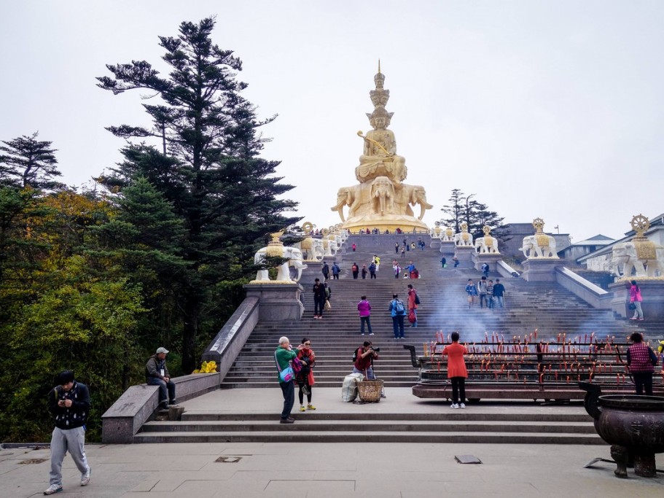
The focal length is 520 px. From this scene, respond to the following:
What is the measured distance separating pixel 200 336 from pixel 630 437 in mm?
15036

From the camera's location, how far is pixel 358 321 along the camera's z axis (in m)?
16.5

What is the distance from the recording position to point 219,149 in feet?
54.7

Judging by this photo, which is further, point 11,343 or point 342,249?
point 342,249

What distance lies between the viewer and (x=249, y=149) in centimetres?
2166

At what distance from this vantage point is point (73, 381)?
6098 millimetres

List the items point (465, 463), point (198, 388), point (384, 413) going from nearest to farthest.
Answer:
1. point (465, 463)
2. point (384, 413)
3. point (198, 388)

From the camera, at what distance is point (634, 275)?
55.3 ft

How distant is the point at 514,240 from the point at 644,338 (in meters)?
38.1

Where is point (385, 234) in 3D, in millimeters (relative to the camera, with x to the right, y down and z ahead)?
(3664, -1003, 35932)

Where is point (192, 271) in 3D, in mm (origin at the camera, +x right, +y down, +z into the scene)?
(-3905, 631, 14644)

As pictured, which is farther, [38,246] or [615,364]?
[38,246]

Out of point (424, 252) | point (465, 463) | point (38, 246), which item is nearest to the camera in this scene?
point (465, 463)

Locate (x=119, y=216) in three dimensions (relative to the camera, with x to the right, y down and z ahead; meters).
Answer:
(-5.55, -0.84, 13.75)

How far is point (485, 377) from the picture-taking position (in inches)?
380

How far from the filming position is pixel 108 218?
15.0m

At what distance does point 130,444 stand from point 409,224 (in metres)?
34.3

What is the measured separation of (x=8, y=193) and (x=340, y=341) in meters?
9.47

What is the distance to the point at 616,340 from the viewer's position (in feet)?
47.6

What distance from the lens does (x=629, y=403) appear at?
548 centimetres

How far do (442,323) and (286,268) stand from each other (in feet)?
17.7

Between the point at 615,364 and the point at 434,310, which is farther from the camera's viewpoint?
the point at 434,310

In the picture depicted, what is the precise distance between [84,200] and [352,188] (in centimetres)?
2717
